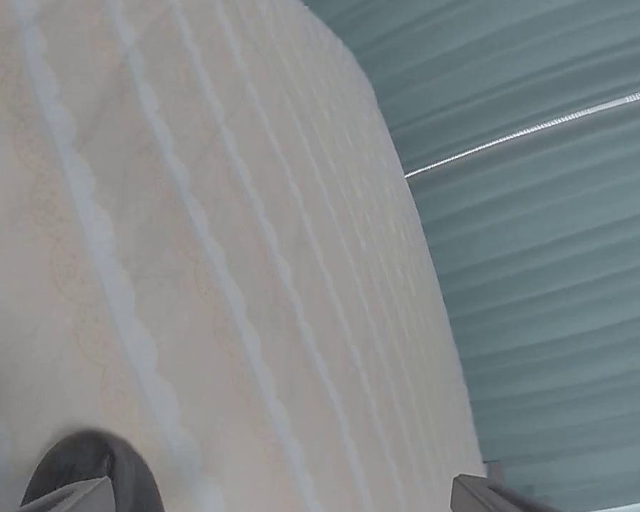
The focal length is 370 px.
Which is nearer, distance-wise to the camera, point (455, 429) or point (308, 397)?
point (308, 397)

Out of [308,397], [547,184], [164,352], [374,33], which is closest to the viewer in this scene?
[164,352]

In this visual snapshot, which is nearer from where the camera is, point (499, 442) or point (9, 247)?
point (9, 247)

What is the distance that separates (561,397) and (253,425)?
63.58 inches

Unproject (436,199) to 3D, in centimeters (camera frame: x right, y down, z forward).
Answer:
(44.7, -21.9, 141.5)

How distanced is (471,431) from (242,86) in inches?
45.36

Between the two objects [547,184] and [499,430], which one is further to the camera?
[499,430]

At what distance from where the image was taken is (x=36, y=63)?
141 mm

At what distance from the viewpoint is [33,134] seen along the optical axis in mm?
133

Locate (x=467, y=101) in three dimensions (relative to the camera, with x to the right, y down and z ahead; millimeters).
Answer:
(546, -575, 1307)

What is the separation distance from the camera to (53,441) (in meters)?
0.103

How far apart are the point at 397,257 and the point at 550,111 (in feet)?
3.306

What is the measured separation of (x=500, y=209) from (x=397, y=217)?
0.735m

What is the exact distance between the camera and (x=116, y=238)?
0.526 feet

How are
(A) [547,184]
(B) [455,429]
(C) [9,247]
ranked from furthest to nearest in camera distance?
1. (A) [547,184]
2. (B) [455,429]
3. (C) [9,247]

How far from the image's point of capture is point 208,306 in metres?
0.203

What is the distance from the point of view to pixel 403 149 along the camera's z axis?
142.8 centimetres

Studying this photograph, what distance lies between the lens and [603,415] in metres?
1.275

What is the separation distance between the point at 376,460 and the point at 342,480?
0.086 m

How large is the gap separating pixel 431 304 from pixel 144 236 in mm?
830

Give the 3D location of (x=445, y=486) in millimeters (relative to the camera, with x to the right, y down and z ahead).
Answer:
(245, 420, 599)

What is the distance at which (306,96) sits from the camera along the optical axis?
50.0 cm

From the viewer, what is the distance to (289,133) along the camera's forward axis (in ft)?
1.296
